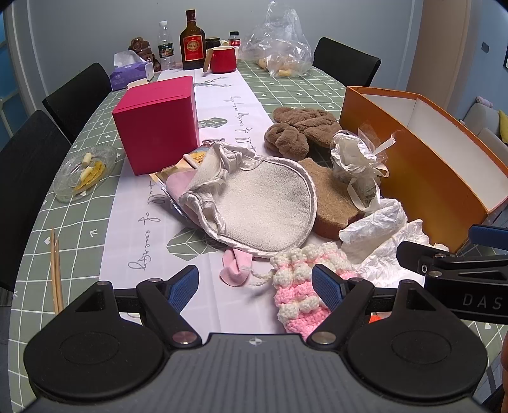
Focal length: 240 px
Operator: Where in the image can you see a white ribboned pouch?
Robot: (356, 159)
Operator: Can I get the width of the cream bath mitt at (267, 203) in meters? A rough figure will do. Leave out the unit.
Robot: 0.15
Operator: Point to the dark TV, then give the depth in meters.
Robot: Not visible.
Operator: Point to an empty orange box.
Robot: (422, 178)
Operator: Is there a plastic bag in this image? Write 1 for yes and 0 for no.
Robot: 1
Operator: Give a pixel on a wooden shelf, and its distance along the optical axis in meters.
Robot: No wooden shelf in view.
